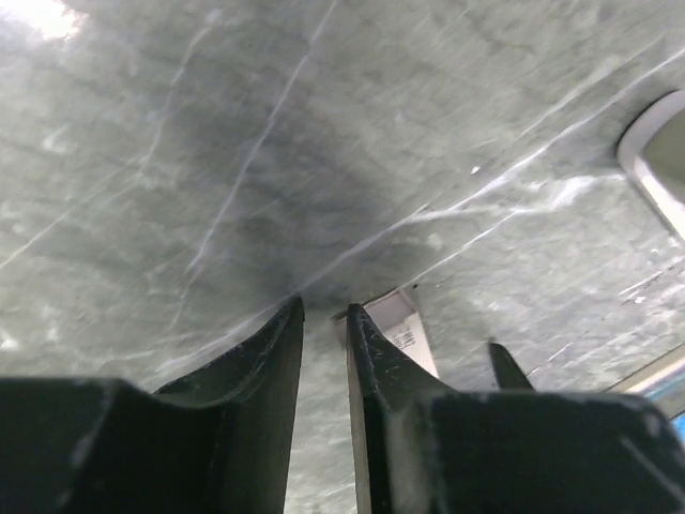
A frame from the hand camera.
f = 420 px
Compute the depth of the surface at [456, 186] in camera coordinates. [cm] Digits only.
13.7
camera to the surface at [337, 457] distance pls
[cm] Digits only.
24.5
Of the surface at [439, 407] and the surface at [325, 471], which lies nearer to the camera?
surface at [439, 407]
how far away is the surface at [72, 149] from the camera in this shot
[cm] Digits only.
9.5
